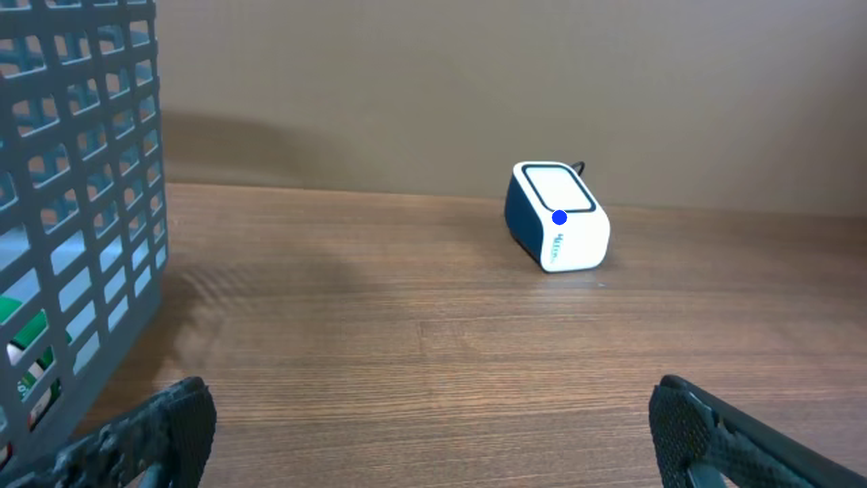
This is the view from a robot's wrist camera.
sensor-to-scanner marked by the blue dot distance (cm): 47.4
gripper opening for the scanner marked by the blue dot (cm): 12.0
